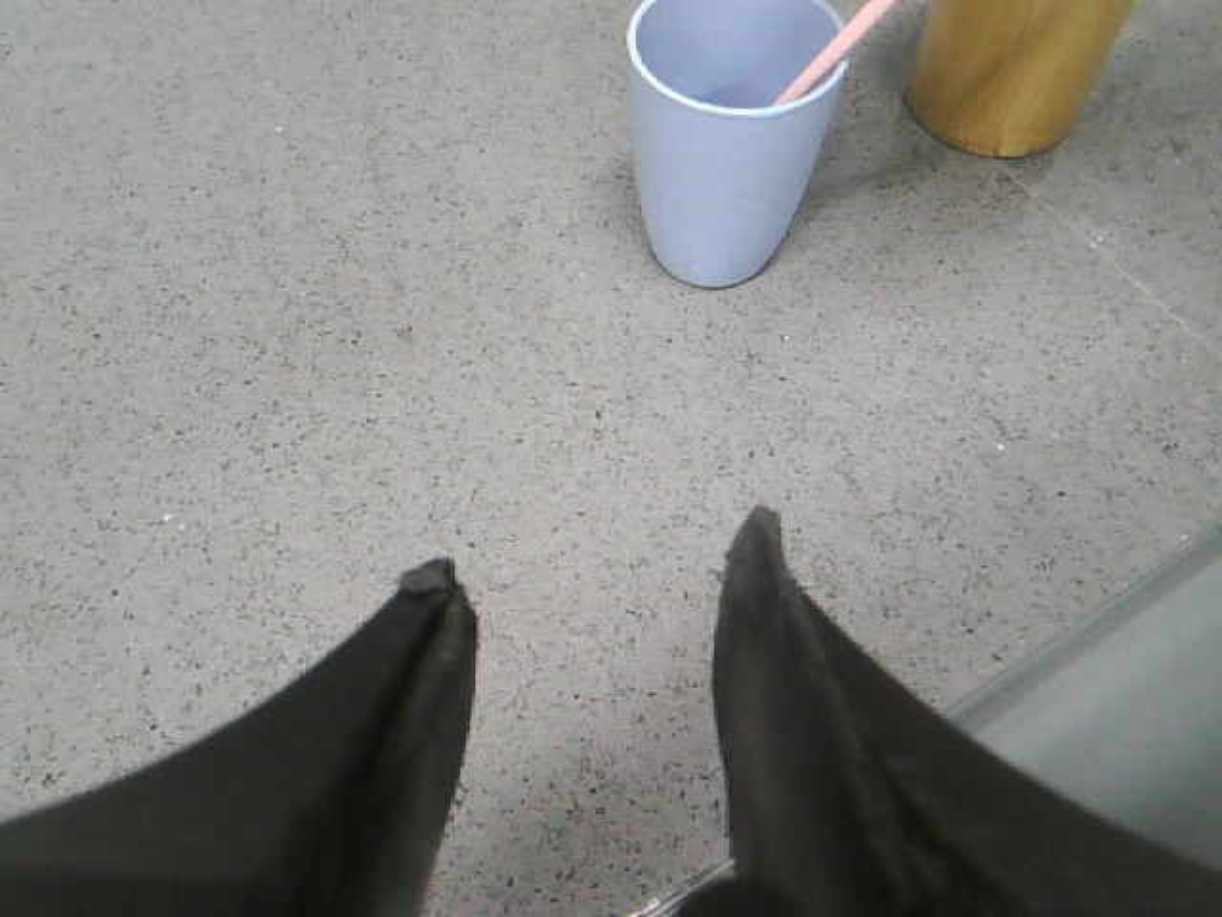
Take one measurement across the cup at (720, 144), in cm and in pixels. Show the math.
Actual size ≈ 6.9 cm
Edges: (632, 144), (821, 144)
Size in pixels = 821 − 632 = 189 px
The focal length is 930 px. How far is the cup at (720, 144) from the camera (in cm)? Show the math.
Distance from the camera = focal length × actual size ÷ size in pixels = 930 × 6.9 ÷ 189 = 34.0 cm
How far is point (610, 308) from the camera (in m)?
0.401
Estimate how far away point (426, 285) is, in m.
0.409
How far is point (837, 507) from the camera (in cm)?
34.9
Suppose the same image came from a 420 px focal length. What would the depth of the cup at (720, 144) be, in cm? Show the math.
Distance from the camera = focal length × actual size ÷ size in pixels = 420 × 6.9 ÷ 189 = 15.3 cm
